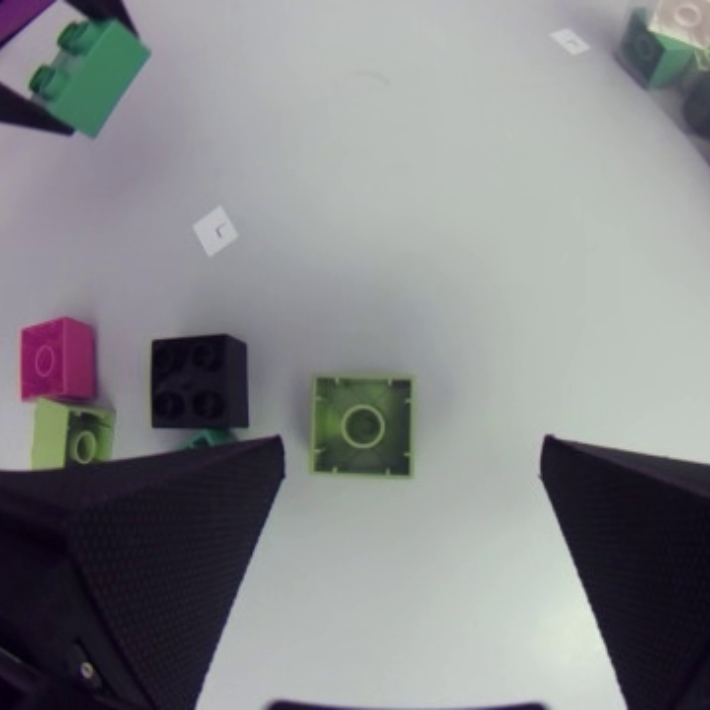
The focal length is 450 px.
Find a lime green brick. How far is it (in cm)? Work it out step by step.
Position in the image: (363, 405)
Edges: (360, 473), (363, 375)
Size in the image = sqrt((363 - 360)**2 + (473 - 375)**2) = 98 px
Real size ~ 3.1 cm
Depth = focal length * real size / size in the image = 450 * 3.1 / 98 = 14.2 cm
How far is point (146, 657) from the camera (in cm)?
4.4
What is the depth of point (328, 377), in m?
0.135
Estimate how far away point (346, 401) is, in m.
0.141
